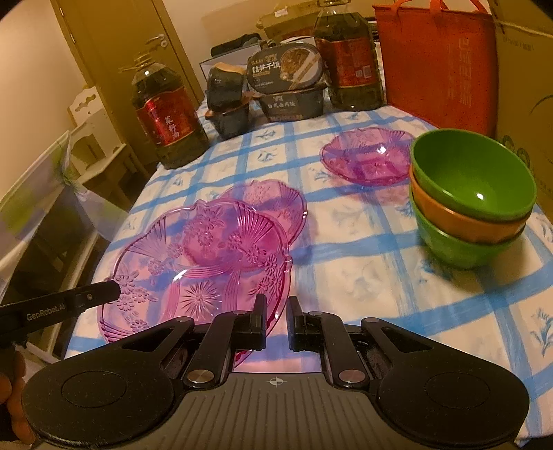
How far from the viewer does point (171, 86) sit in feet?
1.737

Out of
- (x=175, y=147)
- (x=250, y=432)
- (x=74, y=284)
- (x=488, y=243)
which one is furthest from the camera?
(x=74, y=284)

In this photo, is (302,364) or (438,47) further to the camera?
(438,47)

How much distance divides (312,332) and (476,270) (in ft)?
0.867

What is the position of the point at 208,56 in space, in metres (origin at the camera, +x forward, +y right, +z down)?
(1.450, -0.469, -1.287)

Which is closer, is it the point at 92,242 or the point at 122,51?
the point at 92,242

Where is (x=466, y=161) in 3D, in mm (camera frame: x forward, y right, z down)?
(245, 237, -97)

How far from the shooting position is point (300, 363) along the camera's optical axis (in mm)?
238

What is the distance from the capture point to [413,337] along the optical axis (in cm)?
7.3

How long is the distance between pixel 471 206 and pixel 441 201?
30mm

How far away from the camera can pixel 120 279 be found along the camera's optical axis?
0.615 ft

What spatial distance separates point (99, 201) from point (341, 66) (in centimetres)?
93.8

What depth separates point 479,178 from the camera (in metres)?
0.244

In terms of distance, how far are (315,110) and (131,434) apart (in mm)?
693

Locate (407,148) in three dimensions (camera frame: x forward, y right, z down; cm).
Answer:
(39.6, 23.4, -16.1)

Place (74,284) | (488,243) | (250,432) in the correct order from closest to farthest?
(250,432) < (488,243) < (74,284)

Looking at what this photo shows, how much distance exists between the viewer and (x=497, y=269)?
223 mm

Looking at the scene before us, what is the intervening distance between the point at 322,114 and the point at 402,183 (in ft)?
1.185

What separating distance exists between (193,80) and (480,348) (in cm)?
209.4

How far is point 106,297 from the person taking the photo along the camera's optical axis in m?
0.160

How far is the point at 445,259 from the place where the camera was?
0.787ft

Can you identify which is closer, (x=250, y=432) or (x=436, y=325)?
(x=250, y=432)

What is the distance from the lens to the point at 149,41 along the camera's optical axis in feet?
4.251
